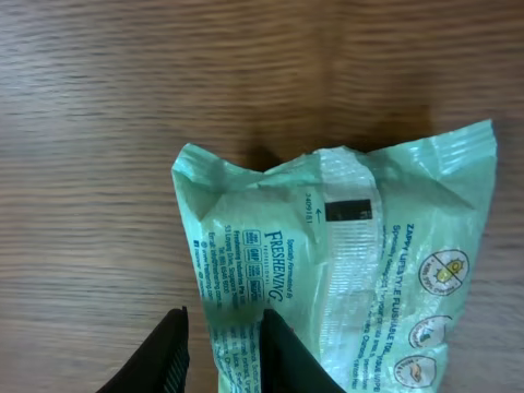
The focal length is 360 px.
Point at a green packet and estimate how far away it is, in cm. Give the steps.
Location: (334, 236)
Edges: (197, 276), (476, 255)
Size in pixels = √((476 - 197)² + (276 - 255)²) = 280 px
True size ≈ 7.0 cm
Distance from the camera = focal length · true size / size in pixels = 360 · 7.0 / 280 = 9.0 cm
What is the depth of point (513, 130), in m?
0.098
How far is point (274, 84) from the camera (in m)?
0.103
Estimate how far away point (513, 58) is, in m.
0.092
